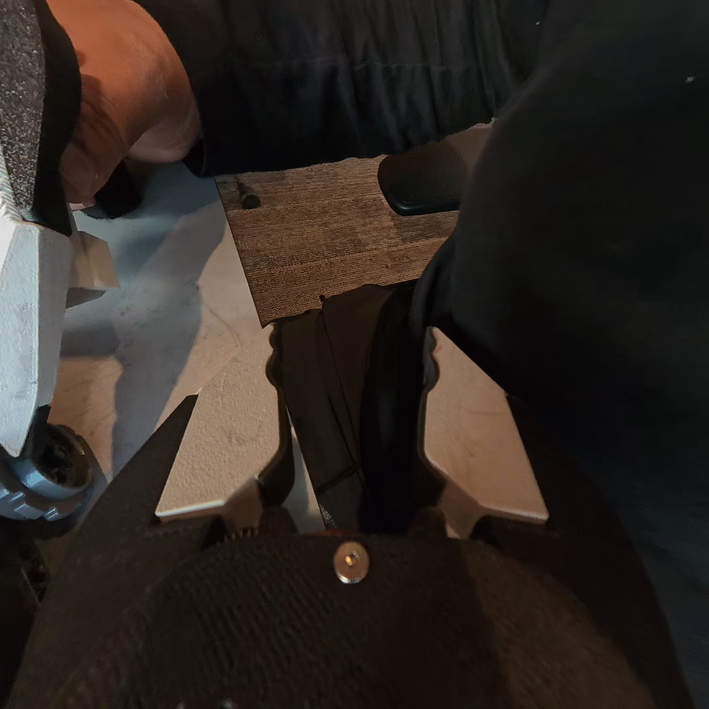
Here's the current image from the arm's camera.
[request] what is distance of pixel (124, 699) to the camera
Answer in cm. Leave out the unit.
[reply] 3.7
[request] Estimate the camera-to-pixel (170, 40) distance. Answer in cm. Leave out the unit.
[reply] 13.2
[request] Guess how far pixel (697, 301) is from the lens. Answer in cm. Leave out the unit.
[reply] 7.5
